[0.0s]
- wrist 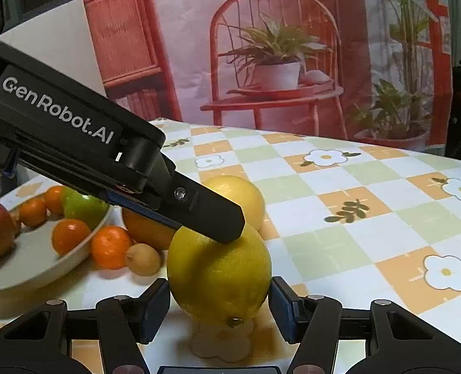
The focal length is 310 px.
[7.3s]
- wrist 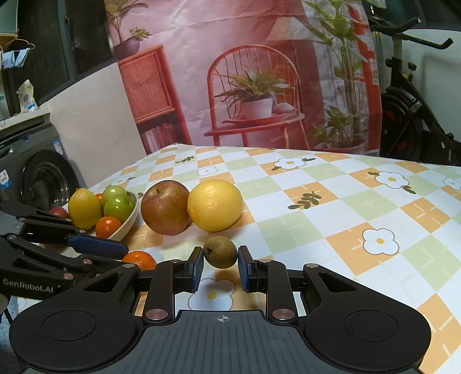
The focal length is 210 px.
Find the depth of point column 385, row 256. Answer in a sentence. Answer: The camera is 5.6 inches from point column 385, row 256.
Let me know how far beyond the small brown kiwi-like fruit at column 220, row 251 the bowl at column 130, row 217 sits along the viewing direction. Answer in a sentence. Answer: The bowl at column 130, row 217 is 4.5 inches farther back.
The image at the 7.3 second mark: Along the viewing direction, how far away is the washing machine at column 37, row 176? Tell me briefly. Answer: Roughly 34.3 inches from the viewpoint.
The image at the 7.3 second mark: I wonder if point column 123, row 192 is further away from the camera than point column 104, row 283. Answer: Yes
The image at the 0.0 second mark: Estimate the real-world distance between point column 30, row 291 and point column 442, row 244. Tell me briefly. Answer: approx 13.3 inches
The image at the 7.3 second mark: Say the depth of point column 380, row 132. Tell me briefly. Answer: Around 35.8 inches.
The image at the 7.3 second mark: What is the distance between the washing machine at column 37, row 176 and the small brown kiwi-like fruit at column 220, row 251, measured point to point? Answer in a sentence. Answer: The distance is about 49.9 inches.
